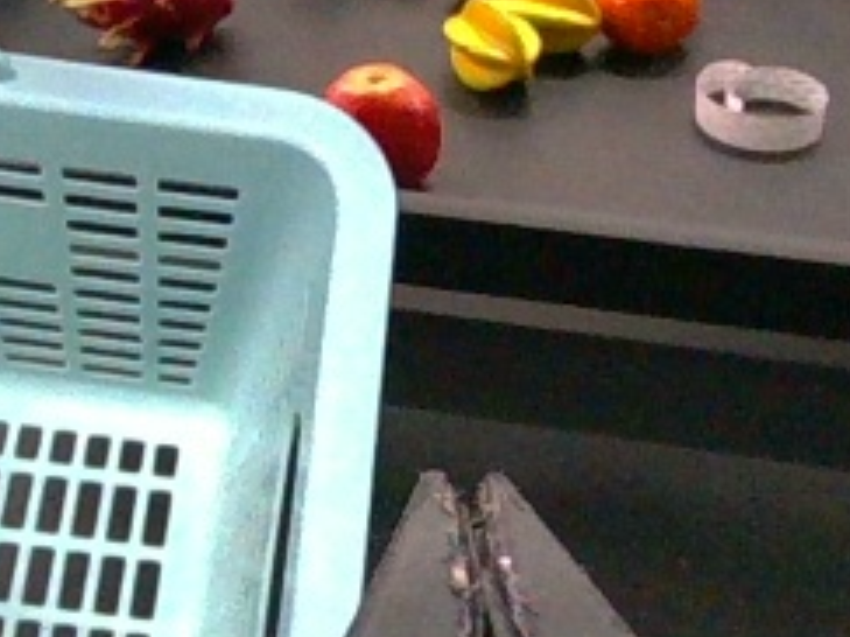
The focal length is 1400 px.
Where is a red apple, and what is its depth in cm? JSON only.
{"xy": [379, 92], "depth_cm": 98.2}
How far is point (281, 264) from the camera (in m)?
0.442
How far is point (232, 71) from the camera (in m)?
1.157
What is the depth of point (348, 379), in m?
0.362
